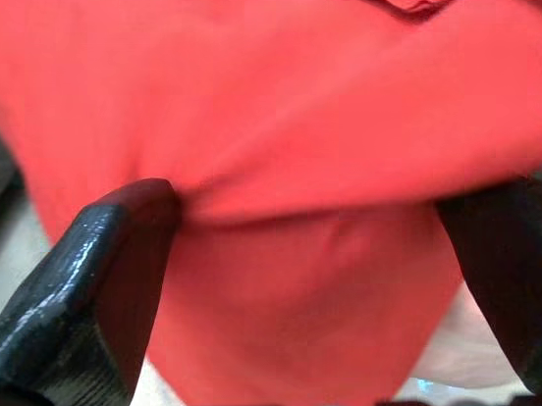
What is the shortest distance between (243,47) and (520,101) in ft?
0.189

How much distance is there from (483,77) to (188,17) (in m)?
0.072

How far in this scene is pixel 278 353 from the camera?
0.376 ft

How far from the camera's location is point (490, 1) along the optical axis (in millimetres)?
67

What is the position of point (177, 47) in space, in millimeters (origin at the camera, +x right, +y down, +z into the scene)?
(-24, -40, 100)

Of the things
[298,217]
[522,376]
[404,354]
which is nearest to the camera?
[522,376]

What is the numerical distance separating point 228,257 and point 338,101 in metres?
0.047

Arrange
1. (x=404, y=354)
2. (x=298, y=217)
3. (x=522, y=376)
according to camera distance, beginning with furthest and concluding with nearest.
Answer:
(x=404, y=354) → (x=298, y=217) → (x=522, y=376)

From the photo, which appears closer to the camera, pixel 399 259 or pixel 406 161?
pixel 406 161

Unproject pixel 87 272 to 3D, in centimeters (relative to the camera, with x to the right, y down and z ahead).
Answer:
(-2.8, 1.1, 6.1)

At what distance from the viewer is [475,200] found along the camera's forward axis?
74 mm

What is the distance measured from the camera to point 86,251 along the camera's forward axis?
6.3cm

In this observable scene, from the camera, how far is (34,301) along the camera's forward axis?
2.23 inches

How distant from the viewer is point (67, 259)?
62mm

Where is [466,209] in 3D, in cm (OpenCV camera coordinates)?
(3.8, 0.1, 7.6)

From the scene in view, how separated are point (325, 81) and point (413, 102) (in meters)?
0.018

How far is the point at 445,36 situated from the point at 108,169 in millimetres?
92

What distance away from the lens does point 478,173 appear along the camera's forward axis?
0.070 metres

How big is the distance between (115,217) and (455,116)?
0.062 metres

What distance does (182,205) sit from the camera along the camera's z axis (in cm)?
9.6

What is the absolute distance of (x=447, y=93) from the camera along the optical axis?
7.0cm

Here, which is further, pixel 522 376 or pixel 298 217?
pixel 298 217

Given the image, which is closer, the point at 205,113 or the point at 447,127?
the point at 447,127
